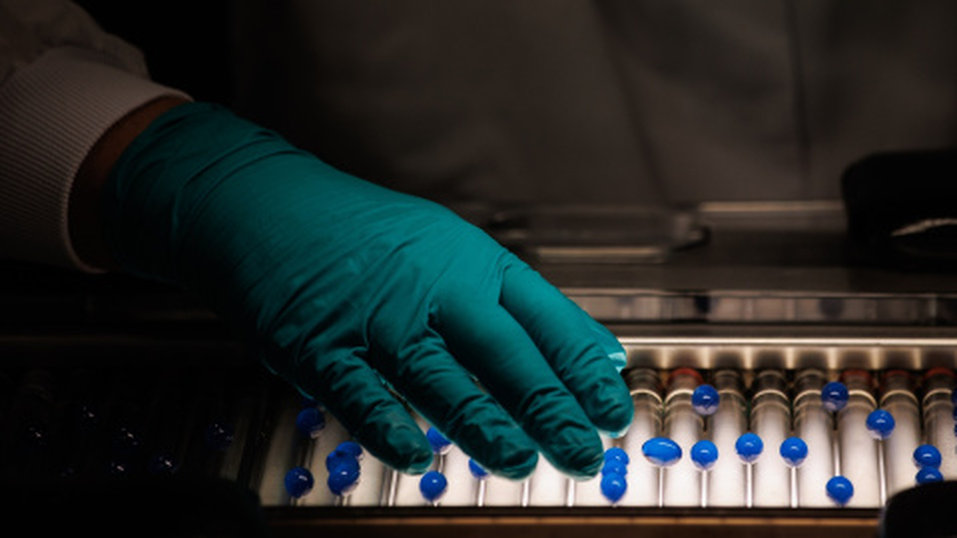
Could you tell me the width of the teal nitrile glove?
8.1 centimetres
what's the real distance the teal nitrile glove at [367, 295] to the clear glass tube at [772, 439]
16.3 centimetres
